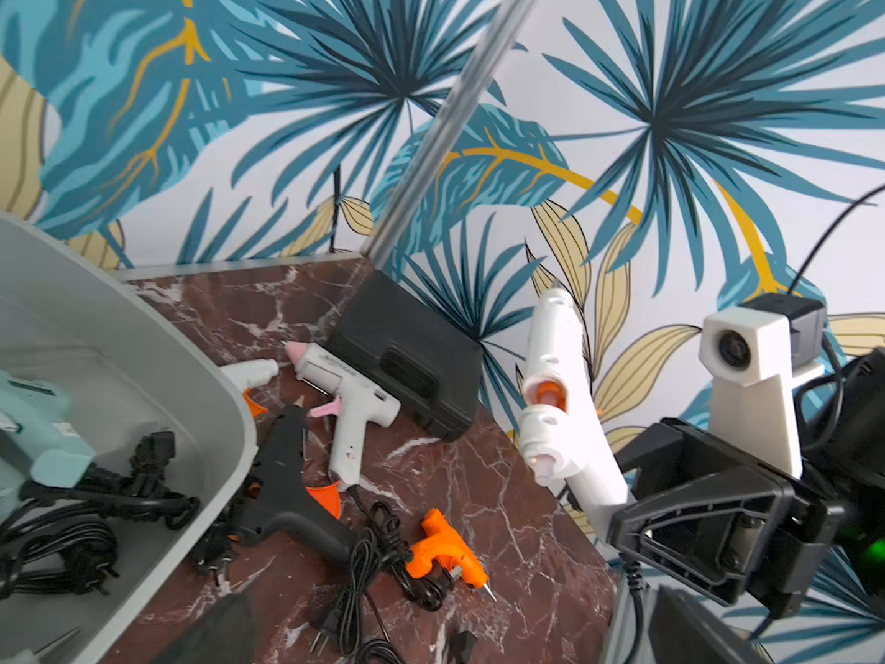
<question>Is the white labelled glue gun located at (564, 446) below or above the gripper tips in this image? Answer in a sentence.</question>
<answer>In the image, the white labelled glue gun located at (564, 446) is above the gripper tips.</answer>
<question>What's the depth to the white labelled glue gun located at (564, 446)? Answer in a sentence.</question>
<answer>The range from the camera to the white labelled glue gun located at (564, 446) is 175 millimeters.</answer>
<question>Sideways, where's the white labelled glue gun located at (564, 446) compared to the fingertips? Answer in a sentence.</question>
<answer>The side offset from the fingertips to the white labelled glue gun located at (564, 446) works out to 46 millimeters right.</answer>
